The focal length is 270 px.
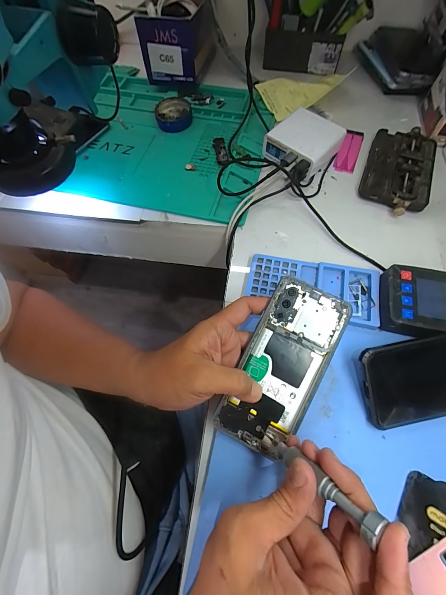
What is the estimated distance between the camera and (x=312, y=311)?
0.261 m

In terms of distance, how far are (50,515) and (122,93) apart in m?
0.644

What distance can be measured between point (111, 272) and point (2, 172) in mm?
978

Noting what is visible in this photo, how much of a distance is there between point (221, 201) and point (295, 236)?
118 mm

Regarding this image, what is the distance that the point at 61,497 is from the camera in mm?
256

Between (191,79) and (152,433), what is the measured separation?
0.593 meters

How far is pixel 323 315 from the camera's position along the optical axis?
26.0 centimetres

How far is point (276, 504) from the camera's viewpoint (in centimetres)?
18.3

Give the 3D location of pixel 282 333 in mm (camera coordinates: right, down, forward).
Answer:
(57, 34, 261)

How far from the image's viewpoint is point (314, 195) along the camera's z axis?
1.309 feet

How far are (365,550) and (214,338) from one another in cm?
16.6

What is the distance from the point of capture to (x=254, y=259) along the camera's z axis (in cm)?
34.3

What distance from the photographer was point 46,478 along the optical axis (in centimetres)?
25.7

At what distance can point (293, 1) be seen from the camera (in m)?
0.459

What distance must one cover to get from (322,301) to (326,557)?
0.183m

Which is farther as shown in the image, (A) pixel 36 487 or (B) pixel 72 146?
(B) pixel 72 146

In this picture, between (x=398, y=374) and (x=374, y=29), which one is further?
(x=374, y=29)

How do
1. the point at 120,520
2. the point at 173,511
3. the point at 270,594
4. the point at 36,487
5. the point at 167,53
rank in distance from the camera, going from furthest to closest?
1. the point at 167,53
2. the point at 173,511
3. the point at 120,520
4. the point at 36,487
5. the point at 270,594

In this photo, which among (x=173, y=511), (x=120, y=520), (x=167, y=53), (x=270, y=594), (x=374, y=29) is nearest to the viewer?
(x=270, y=594)

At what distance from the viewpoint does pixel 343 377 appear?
28.6cm

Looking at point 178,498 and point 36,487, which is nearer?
point 36,487

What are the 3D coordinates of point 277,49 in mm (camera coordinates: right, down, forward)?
(104, -479, 515)

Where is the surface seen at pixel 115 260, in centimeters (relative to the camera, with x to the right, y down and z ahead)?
(-47.5, -16.7, 120.4)
